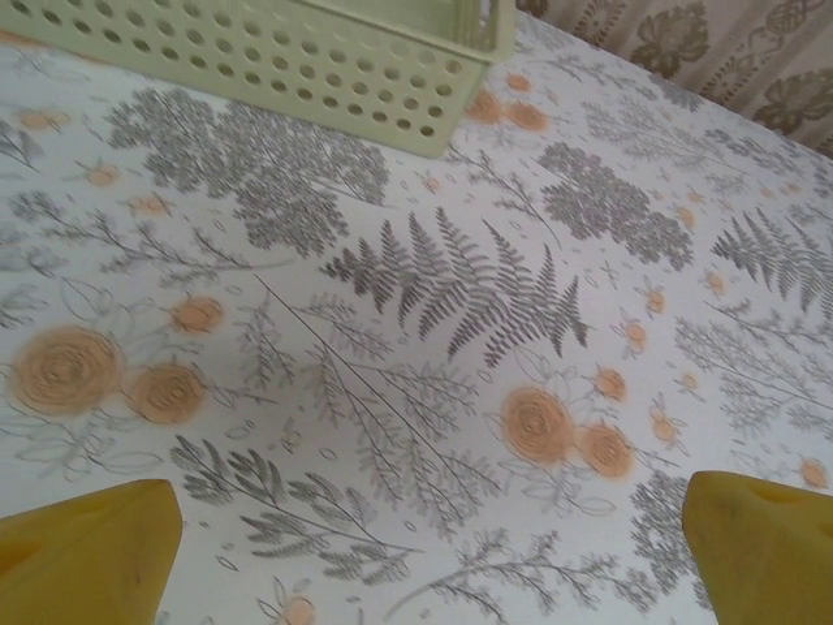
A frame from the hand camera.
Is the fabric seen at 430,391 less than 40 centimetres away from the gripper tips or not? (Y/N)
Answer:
Y
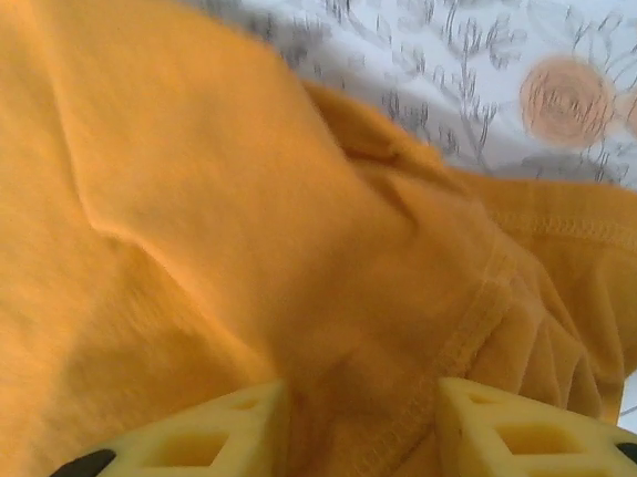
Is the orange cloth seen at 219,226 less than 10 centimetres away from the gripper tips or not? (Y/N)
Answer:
Y
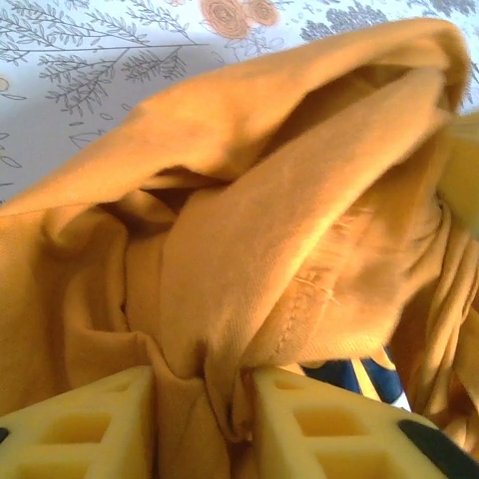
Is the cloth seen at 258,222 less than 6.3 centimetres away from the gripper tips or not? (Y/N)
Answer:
Y
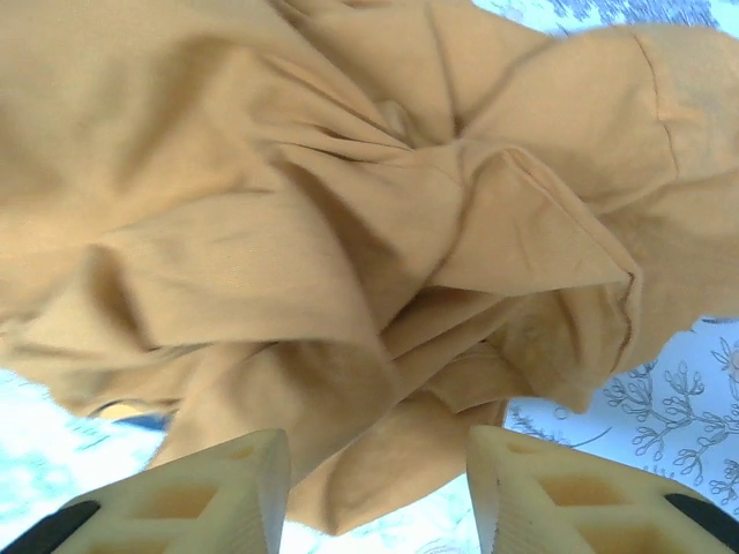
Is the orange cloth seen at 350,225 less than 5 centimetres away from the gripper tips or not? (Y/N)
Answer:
N
